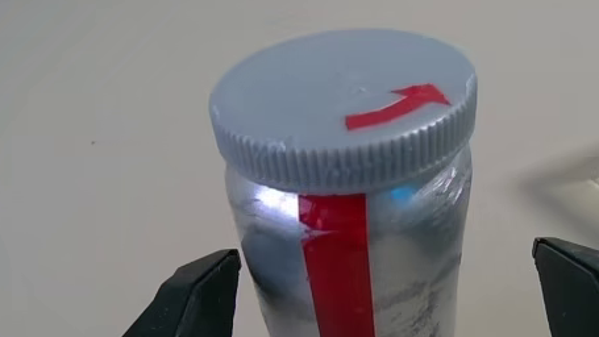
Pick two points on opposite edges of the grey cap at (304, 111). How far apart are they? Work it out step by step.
Actual size ≈ 4.4 cm
Opposite edges: (209, 111), (474, 111)
Size in the image = 474 - 209 = 265 px
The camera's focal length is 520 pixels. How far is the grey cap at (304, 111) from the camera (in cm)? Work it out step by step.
Depth = focal length × actual size / size in the image = 520 × 4.4 / 265 = 8.6 cm
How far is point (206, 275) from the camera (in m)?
0.105
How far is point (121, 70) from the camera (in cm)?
38.7
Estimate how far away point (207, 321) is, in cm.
10.1
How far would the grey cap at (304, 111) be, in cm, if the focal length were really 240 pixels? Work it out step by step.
Depth = focal length × actual size / size in the image = 240 × 4.4 / 265 = 4.0 cm
